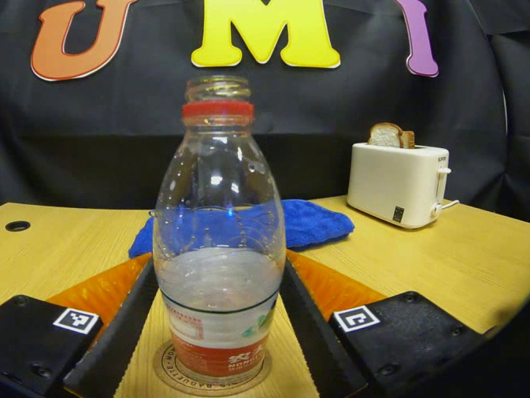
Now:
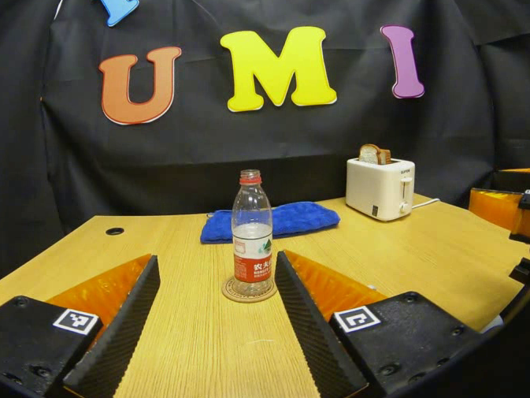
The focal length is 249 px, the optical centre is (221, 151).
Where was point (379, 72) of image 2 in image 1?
[392, 40]
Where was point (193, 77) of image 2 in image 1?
[150, 24]
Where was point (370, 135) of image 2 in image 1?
[380, 115]
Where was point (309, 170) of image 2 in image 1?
[299, 155]
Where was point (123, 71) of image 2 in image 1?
[65, 18]
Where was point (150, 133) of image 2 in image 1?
[82, 92]
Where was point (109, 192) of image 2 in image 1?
[27, 171]
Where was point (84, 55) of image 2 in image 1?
[29, 6]
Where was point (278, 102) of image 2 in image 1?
[262, 58]
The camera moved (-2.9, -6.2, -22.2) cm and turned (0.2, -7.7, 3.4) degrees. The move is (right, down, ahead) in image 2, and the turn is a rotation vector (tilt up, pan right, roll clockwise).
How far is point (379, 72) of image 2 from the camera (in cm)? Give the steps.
Match in image 1: (392, 40)
Lens distortion: too large to triangulate
Depth ~ 62.1 cm
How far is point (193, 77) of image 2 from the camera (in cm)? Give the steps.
Match in image 1: (150, 24)
Lens distortion: too large to triangulate
Depth ~ 71.3 cm
